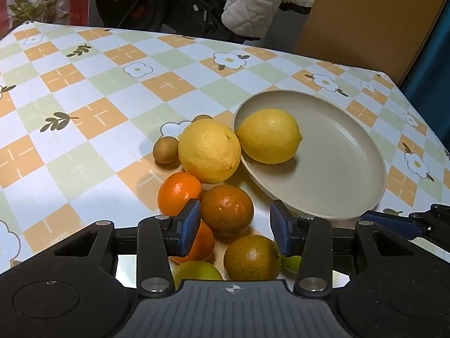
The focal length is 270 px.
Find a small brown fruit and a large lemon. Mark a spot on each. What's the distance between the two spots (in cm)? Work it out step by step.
Small brown fruit: pixel (165, 149), depth ~ 24.9 cm
Large lemon: pixel (209, 147), depth ~ 22.2 cm
Gap in the image plane ~ 4.4 cm
Depth gap = 24.9 - 22.2 = 2.7 cm
Distance = sqrt(gap in the image plane**2 + depth gap**2) = sqrt(4.4**2 + 2.7**2) = 5.2 cm
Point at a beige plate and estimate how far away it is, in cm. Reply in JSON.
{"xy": [334, 178], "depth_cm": 29.4}
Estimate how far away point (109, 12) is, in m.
1.165
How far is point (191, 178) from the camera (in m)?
0.223
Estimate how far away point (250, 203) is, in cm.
21.5
